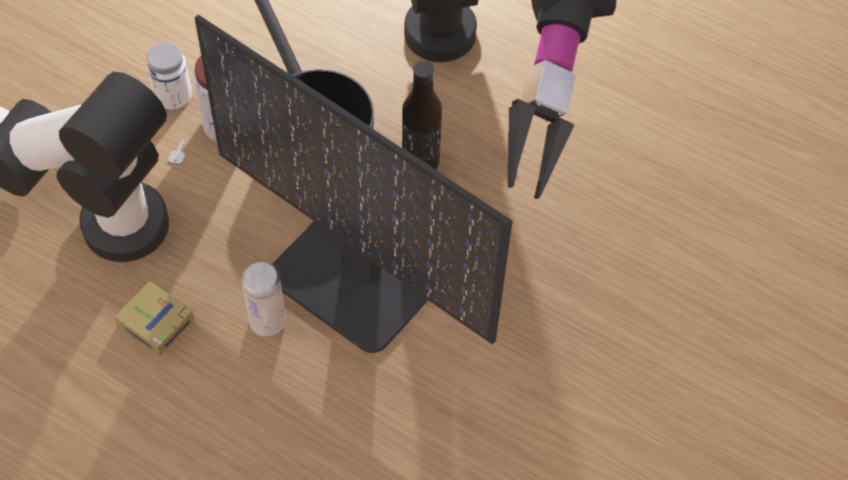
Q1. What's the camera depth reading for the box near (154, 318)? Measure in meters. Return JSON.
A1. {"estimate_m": 2.03}

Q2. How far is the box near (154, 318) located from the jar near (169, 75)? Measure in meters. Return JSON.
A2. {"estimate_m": 0.40}

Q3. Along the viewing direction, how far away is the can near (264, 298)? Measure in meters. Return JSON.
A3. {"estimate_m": 1.95}

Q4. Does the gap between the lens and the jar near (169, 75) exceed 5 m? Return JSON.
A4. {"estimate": false}

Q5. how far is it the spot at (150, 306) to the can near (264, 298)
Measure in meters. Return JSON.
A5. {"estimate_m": 0.20}

